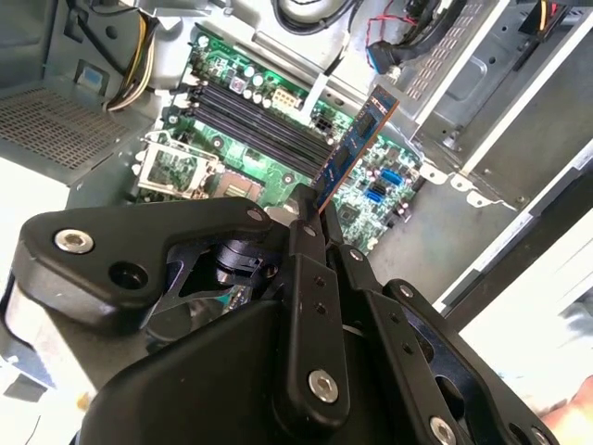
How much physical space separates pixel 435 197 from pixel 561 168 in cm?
11.7

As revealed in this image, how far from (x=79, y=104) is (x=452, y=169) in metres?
0.29

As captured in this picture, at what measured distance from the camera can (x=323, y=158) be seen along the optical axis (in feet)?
1.13

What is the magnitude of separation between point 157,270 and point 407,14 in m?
0.31

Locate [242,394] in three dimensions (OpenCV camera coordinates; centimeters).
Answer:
(-0.9, 3.0, 6.3)

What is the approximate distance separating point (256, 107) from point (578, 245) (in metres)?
0.70

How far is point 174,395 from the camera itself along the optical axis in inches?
2.24

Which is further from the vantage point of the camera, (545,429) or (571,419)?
(571,419)

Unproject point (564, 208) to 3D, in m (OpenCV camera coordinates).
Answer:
(0.154, -0.008, 0.208)

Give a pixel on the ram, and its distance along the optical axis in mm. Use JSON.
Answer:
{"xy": [357, 140], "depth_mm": 145}

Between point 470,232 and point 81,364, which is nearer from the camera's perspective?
point 81,364

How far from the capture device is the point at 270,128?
33.1 cm

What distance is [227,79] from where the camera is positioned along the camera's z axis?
0.31m

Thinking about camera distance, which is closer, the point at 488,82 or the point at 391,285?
the point at 391,285

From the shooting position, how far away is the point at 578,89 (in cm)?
24.3

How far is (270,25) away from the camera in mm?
307

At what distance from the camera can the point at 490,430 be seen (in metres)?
0.08

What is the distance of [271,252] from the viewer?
112mm
